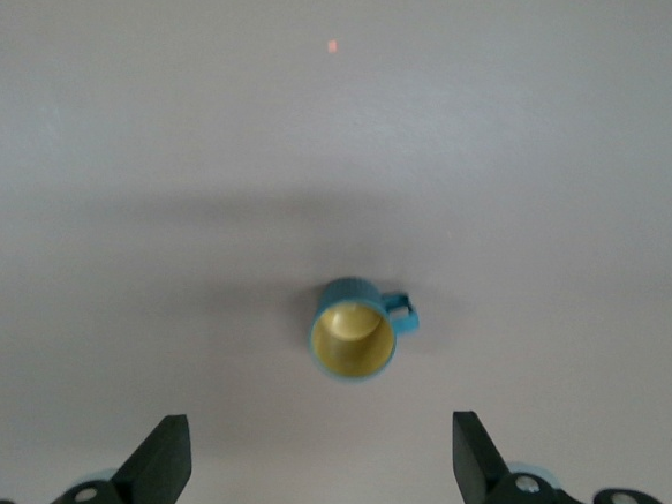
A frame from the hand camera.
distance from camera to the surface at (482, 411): 52.3 cm
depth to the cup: 50.6 cm
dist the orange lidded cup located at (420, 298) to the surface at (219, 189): Not found
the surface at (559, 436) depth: 52.5 cm
